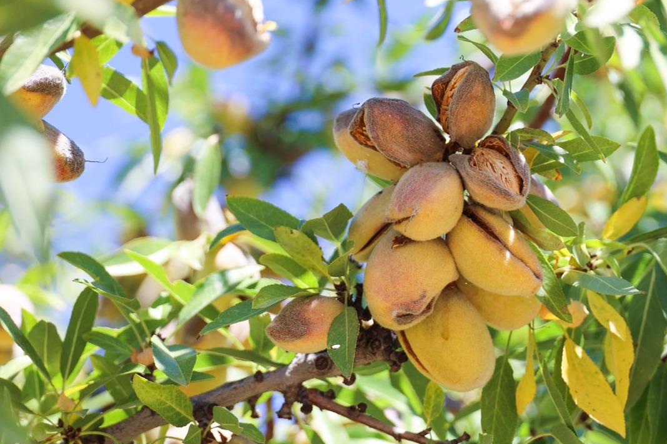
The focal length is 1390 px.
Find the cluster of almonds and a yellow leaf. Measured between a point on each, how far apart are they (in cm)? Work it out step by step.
Cluster of almonds: at (436, 233), depth ~ 50.5 cm
Yellow leaf: at (614, 343), depth ~ 55.8 cm
Gap across the image ~ 8.4 cm
Depth gap = 55.8 - 50.5 = 5.3 cm
Total distance = sqrt(gap across the image**2 + depth gap**2) = sqrt(8.4**2 + 5.3**2) = 9.9 cm
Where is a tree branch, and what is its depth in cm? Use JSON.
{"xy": [240, 392], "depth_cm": 57.3}
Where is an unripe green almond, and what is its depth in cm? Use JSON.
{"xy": [523, 9], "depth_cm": 44.1}
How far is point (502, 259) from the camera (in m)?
0.508
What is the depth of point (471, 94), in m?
0.524
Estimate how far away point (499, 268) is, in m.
0.508
